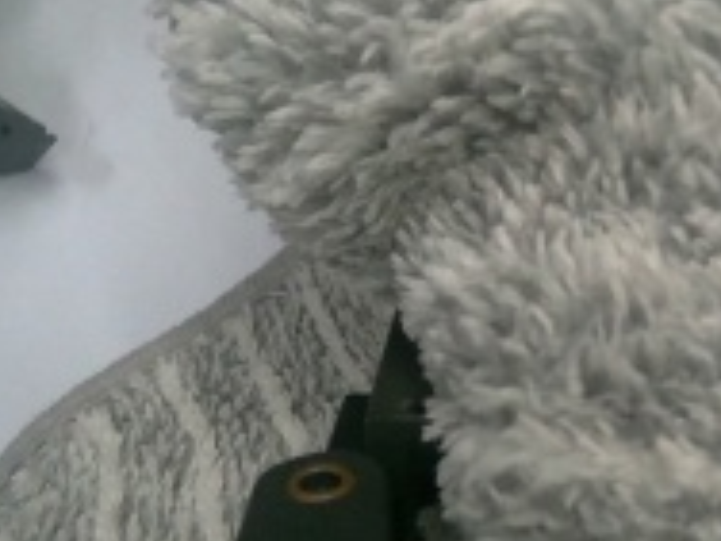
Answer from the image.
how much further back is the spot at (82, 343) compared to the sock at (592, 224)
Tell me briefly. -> About 143 mm.
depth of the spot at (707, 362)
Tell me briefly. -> 66 mm from the camera.
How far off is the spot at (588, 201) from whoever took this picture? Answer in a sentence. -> The depth is 73 mm.
